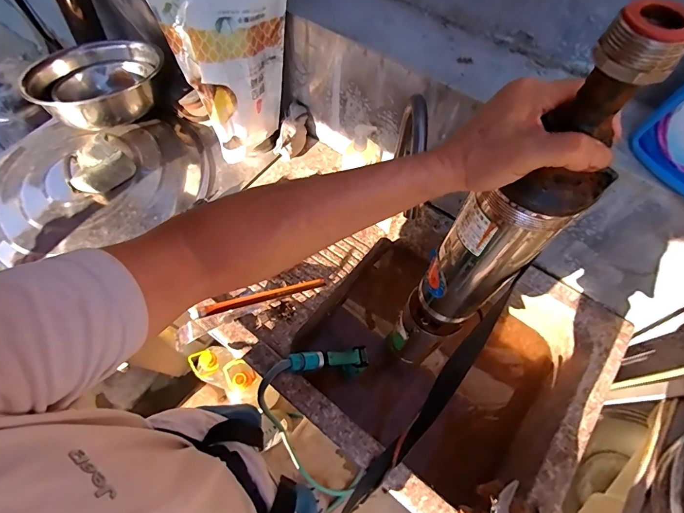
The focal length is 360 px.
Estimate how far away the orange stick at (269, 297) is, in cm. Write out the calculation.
Edges: (199, 312), (324, 280)
Physical size ≈ 27.7 cm
Apparent size = sqrt((324 - 199)^2 + (312 - 280)^2) = 129 px
Depth = focal length * physical size / apparent size = 360 * 27.7 / 129 = 77.3 cm
